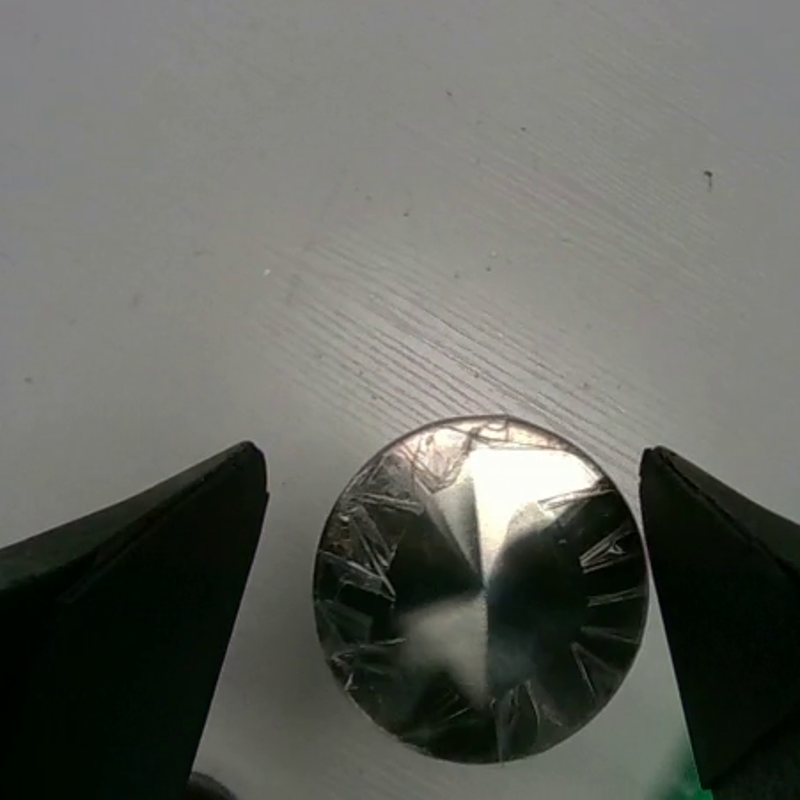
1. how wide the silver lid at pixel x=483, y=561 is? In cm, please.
6.6 cm.
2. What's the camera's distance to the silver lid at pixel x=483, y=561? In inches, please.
5.4 in.
